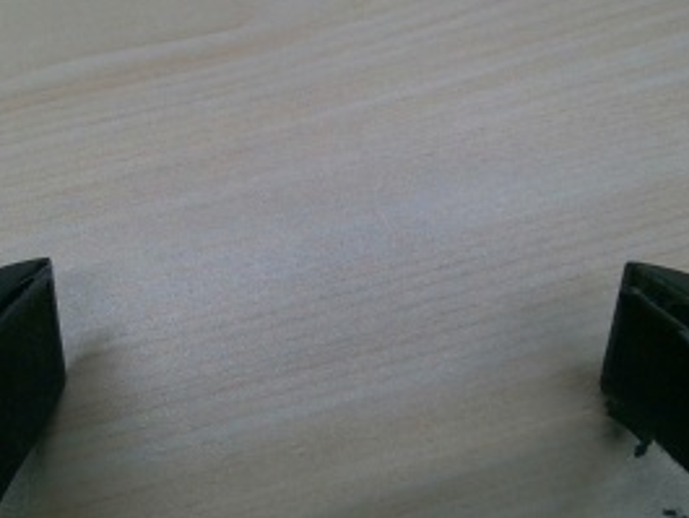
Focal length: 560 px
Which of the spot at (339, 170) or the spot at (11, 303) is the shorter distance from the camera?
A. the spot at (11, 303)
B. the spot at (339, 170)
A. the spot at (11, 303)
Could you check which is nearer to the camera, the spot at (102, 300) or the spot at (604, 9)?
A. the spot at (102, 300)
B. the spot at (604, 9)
A. the spot at (102, 300)
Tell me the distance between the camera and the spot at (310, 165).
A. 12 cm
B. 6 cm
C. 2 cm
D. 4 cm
A. 12 cm
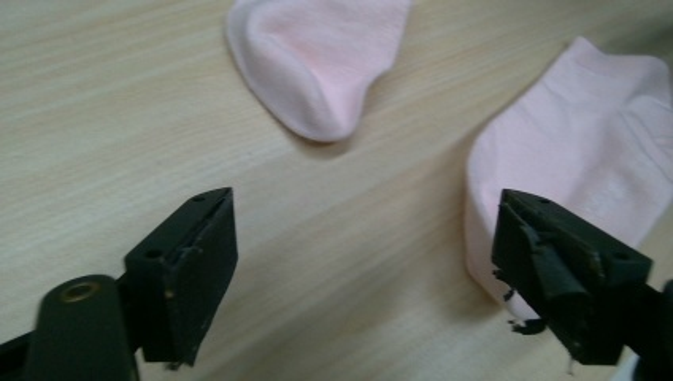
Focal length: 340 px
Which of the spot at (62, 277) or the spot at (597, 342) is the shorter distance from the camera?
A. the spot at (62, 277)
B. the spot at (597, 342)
B. the spot at (597, 342)
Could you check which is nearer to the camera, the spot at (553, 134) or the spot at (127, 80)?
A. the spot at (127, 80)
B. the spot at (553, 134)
A. the spot at (127, 80)
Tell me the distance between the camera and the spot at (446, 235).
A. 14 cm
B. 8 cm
A. 14 cm
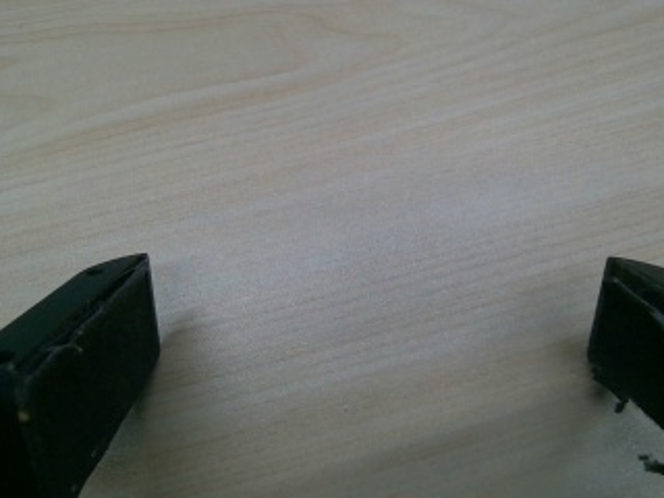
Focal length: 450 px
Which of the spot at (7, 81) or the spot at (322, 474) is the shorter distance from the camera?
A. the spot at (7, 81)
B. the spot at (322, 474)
B. the spot at (322, 474)
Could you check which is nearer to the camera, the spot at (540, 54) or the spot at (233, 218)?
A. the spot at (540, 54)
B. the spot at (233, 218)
B. the spot at (233, 218)
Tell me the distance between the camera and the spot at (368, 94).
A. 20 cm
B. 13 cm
B. 13 cm
